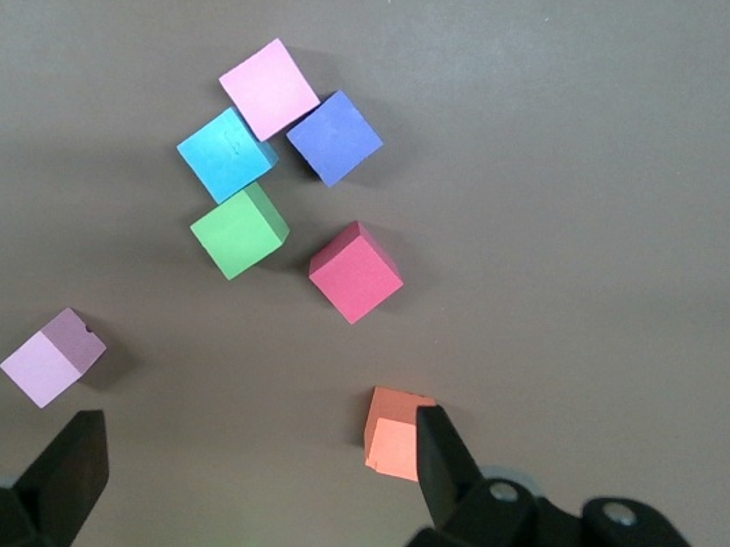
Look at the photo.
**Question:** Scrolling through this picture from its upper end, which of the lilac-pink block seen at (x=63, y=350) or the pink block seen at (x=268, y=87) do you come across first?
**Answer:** the pink block

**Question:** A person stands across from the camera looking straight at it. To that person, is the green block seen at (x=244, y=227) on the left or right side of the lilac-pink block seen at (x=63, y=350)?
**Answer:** left

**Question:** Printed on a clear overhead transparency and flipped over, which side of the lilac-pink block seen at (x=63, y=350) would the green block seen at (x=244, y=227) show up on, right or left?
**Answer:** left

